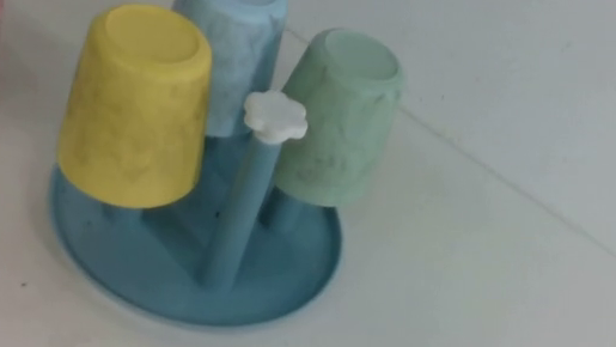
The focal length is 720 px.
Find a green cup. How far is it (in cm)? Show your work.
Location: (346, 79)
Edges: (306, 201), (361, 35)
Span in pixels = sqrt((361 - 306)**2 + (201 - 35)**2) = 175 px
Real span ~ 10.2 cm
Distance = focal length * real span / span in pixels = 720 * 10.2 / 175 = 42.0 cm
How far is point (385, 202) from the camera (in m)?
0.556
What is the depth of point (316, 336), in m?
0.450
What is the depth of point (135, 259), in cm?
43.7
